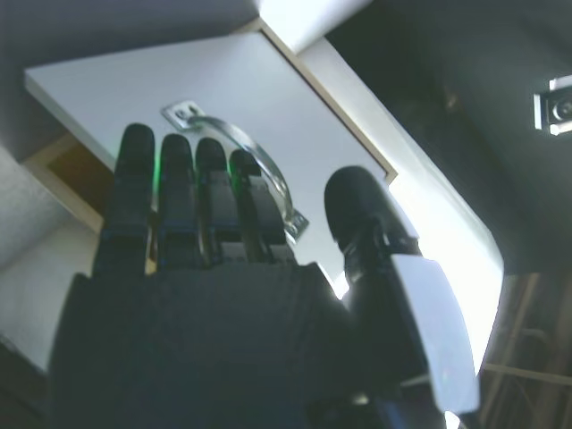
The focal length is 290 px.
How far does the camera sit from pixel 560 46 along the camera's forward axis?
526 millimetres

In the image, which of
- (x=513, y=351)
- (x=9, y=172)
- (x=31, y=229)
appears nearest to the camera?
(x=9, y=172)

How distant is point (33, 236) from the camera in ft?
1.084

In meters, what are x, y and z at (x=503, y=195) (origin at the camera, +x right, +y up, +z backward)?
(0.593, 0.097, -0.758)

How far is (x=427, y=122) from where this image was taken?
2.570ft

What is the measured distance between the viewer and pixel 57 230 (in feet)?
1.218

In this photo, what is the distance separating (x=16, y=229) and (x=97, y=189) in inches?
5.37

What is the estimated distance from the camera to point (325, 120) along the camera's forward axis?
343 millimetres

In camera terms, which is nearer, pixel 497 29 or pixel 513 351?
pixel 497 29

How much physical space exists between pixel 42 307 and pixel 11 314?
3.6 centimetres

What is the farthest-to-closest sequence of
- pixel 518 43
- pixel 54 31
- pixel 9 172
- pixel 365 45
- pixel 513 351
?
pixel 513 351 > pixel 365 45 > pixel 518 43 > pixel 9 172 > pixel 54 31

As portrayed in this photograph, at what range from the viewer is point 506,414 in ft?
6.527

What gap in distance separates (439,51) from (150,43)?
0.701m

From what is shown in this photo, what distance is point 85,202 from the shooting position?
23.4 cm

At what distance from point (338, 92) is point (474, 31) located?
33.5 centimetres

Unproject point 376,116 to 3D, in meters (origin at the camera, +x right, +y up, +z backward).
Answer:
(0.206, 0.263, -0.651)

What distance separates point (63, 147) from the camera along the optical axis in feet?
0.769

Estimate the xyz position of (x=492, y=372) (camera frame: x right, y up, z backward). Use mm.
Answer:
(1698, -1171, -2254)

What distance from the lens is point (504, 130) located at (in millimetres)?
673

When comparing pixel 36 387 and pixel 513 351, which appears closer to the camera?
pixel 36 387

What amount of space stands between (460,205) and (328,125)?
1.755 ft

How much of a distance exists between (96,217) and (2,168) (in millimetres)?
76

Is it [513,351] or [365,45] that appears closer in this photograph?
[365,45]
